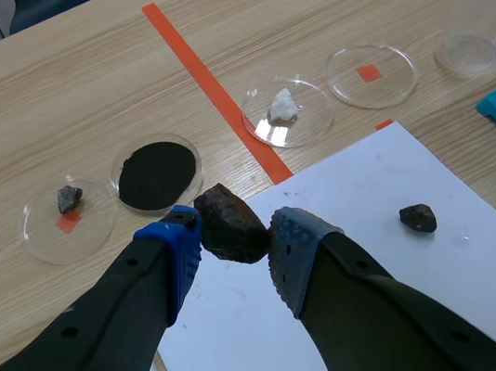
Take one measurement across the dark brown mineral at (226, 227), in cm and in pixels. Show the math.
True size: about 3.6 cm
Endpoints: (201, 196), (255, 261)
Size in pixels = sqrt((255 - 201)^2 + (261 - 196)^2) = 85 px
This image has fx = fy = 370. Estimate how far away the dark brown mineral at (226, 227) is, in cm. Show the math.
Distance from the camera = focal length * true size / size in pixels = 370 * 3.6 / 85 = 15.7 cm
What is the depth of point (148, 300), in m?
0.105
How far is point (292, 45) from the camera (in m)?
0.416
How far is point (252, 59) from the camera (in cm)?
41.4
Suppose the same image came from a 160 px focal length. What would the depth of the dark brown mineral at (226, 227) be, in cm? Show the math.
Distance from the camera = focal length * true size / size in pixels = 160 * 3.6 / 85 = 6.8 cm
